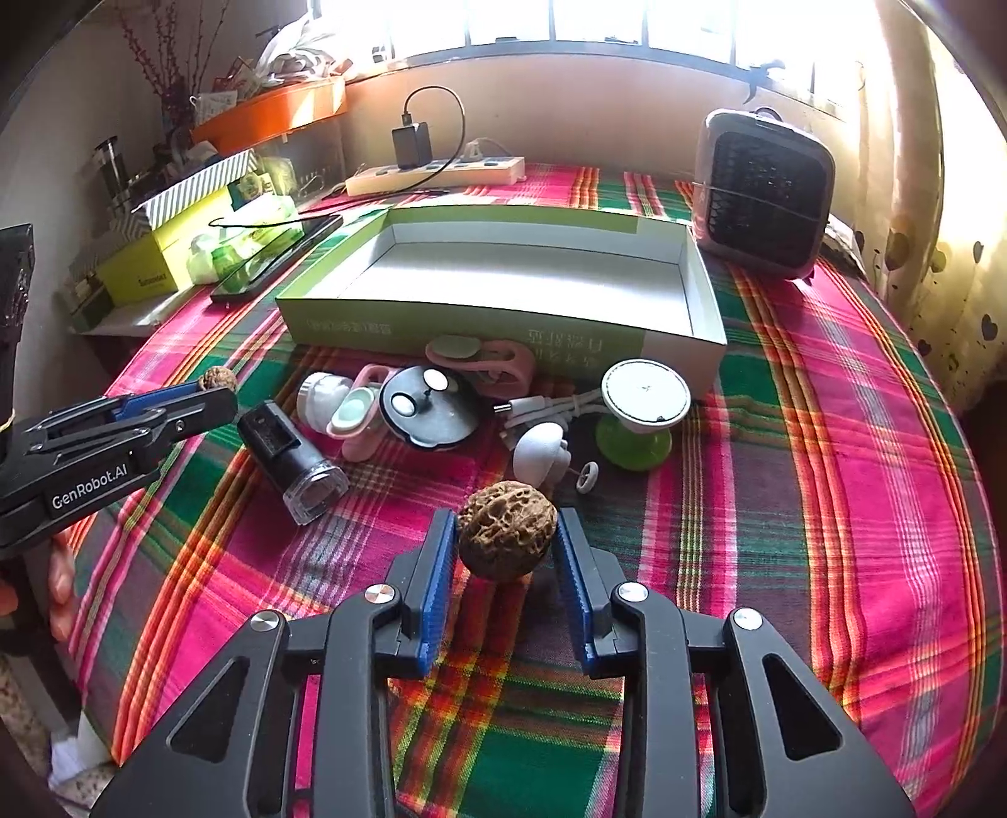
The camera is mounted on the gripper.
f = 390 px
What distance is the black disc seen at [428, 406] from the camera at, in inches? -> About 6.1 in.
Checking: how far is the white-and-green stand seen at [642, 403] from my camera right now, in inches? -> About 5.1 in.
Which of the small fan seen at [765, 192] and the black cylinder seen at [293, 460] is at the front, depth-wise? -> The black cylinder.
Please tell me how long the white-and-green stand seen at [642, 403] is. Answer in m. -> About 0.044 m.
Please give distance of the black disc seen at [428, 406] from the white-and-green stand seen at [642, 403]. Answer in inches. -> About 3.3 in.
